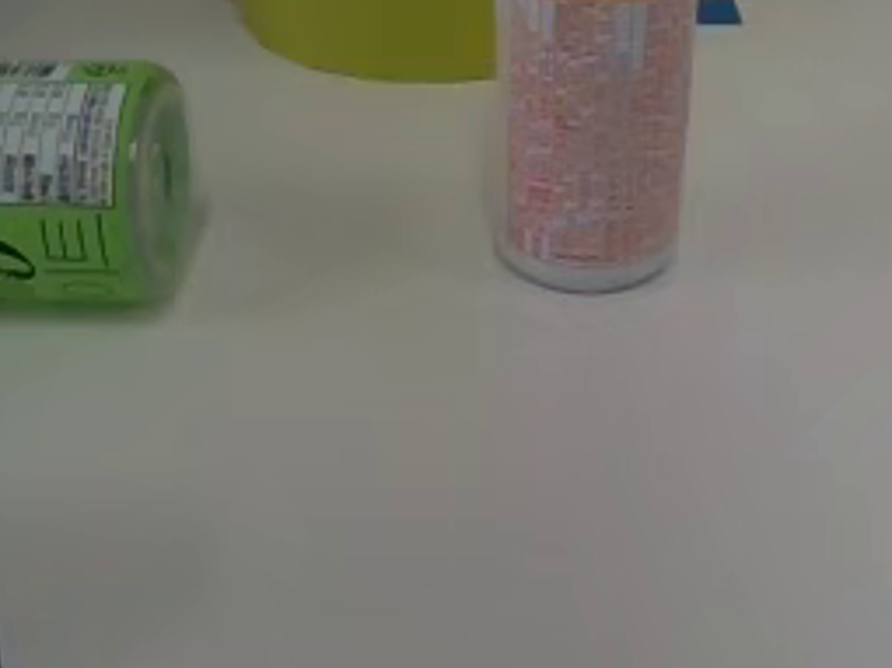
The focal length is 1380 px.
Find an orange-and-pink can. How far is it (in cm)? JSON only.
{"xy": [603, 22], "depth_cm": 33.9}
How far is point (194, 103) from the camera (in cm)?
48.9
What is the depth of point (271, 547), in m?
0.296
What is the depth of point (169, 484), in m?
0.314
